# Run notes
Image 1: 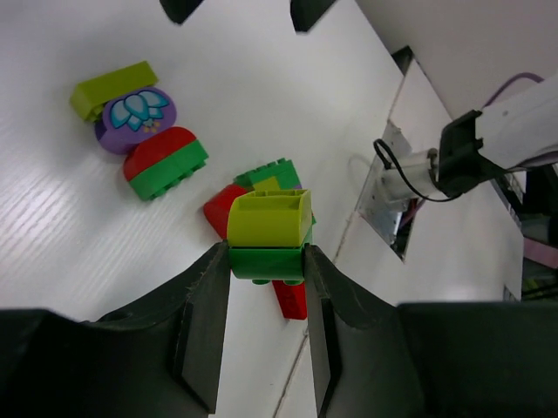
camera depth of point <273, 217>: 14.7 cm
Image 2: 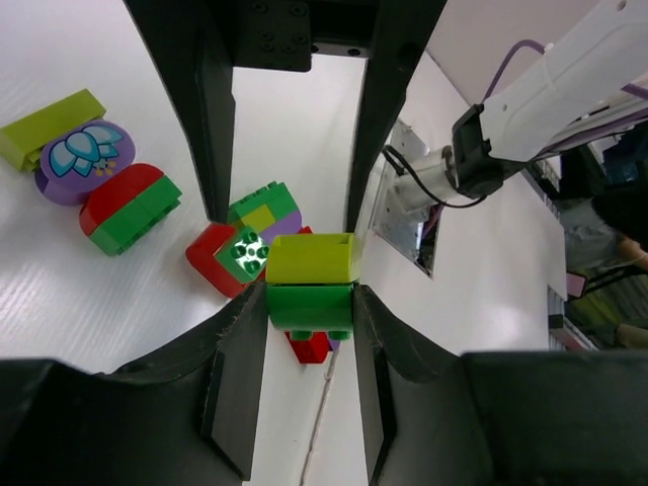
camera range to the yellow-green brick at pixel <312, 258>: 14.7 cm
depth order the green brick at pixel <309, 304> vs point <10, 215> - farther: point <10, 215>
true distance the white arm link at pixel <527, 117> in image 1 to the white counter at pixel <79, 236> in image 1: 43.3 cm
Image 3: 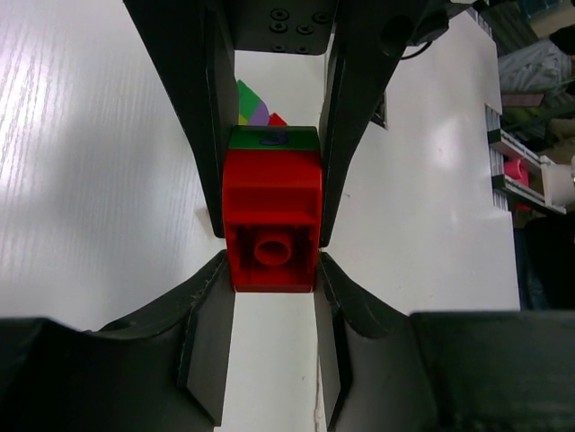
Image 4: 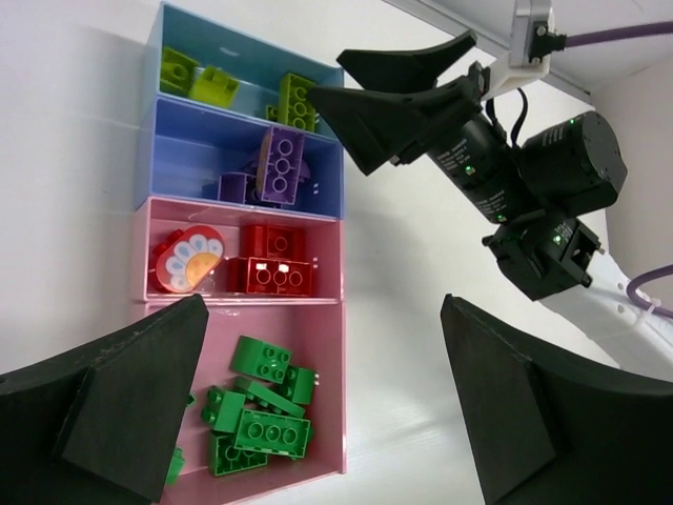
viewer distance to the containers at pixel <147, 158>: 30.2 cm
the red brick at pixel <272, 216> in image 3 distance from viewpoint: 11.7 cm
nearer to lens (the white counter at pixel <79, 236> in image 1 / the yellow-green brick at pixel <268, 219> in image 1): the yellow-green brick
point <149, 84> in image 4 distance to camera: 32.5 cm
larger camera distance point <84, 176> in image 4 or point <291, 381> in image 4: point <291, 381> in image 4
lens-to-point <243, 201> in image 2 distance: 34.4 cm
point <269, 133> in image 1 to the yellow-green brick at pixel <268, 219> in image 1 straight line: 27.2 cm
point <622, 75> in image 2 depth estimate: 30.0 cm
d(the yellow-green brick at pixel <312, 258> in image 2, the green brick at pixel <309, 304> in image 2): 1.7 cm
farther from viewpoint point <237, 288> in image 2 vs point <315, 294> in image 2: point <237, 288> in image 2
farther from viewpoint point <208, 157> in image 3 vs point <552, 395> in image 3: point <208, 157> in image 3
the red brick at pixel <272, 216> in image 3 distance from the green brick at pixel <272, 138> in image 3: 3.0 cm
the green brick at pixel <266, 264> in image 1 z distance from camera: 14.6 cm
